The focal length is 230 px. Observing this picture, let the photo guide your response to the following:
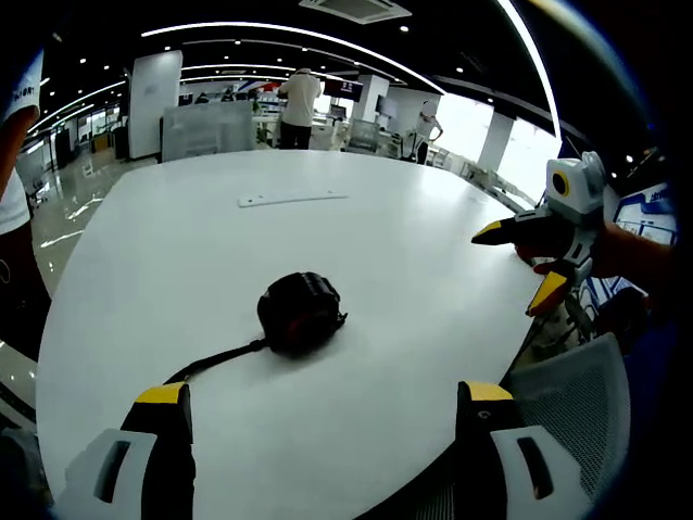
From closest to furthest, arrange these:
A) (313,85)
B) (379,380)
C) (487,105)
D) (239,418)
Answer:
(239,418) < (379,380) < (313,85) < (487,105)

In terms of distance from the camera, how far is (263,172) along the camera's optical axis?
0.688 m

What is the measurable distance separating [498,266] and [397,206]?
0.343m

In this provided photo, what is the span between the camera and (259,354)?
0.229 meters

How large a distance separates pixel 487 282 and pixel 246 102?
4.194 ft

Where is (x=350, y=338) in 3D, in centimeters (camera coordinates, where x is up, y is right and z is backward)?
(-9.7, 0.5, -27.6)

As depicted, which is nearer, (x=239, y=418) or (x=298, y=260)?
(x=239, y=418)

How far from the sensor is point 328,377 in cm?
22.7

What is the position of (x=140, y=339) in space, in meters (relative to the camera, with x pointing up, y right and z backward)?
(-0.094, -0.252, -0.186)

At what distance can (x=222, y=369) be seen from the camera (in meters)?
0.201

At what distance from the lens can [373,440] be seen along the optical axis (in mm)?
178

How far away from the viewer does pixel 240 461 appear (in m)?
0.131

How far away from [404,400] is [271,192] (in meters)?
0.548

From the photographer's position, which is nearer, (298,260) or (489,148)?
(298,260)

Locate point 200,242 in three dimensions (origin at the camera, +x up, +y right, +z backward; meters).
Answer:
(0.034, -0.258, -0.351)

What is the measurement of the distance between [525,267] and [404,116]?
6.788m

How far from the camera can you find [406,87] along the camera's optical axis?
5457mm

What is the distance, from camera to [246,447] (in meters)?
0.144

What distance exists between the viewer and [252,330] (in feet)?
0.823

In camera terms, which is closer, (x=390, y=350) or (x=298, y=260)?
(x=390, y=350)

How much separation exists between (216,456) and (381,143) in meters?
4.975

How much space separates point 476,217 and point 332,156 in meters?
0.703

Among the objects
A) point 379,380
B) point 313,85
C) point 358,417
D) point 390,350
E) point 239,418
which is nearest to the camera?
point 239,418
